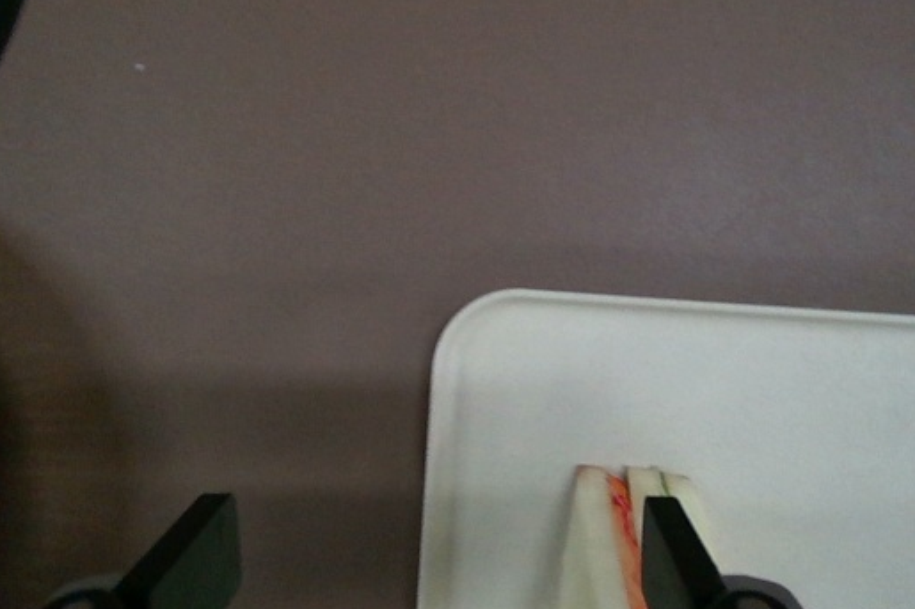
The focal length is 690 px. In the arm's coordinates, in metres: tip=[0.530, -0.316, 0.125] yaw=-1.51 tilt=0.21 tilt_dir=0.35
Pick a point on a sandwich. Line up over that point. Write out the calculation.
Sandwich: pixel (604, 579)
Going straight down, the gripper lands at: (483, 423)
Offset right in the image: about 0.043 m
Offset up in the image: about -0.044 m
Image right, in the arm's axes = (cos(yaw), sin(yaw)) = (cos(-1.51), sin(-1.51)) = (0.061, -0.998)
Image up, in the arm's axes = (-sin(yaw), cos(yaw)) = (0.998, 0.061)
Move = offset right * image right + offset up * image up = 0.043 * (0.061, -0.998) + (-0.044) * (0.998, 0.061) = (-0.041, -0.046) m
New position = tip + move = (0.530, -0.316) + (-0.041, -0.046) = (0.489, -0.362) m
Length of the move = sqrt((-0.041)^2 + (-0.046)^2) = 0.062 m
Lined up to begin with (within 0.02 m)? 0.062 >= 0.02, so no
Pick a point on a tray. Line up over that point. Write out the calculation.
Tray: pixel (814, 418)
Going straight down, the gripper lands at: (483, 423)
Offset right in the image: about 0.133 m
Offset up in the image: about 0.001 m
Image right, in the arm's axes = (cos(yaw), sin(yaw)) = (cos(-1.51), sin(-1.51)) = (0.061, -0.998)
Image up, in the arm's axes = (-sin(yaw), cos(yaw)) = (0.998, 0.061)
Move = offset right * image right + offset up * image up = 0.133 * (0.061, -0.998) + 0.001 * (0.998, 0.061) = (0.009, -0.133) m
New position = tip + move = (0.530, -0.316) + (0.009, -0.133) = (0.539, -0.449) m
Length of the move = sqrt(0.009^2 + (-0.133)^2) = 0.133 m
Lined up to begin with (within 0.02 m)? 0.133 >= 0.02, so no
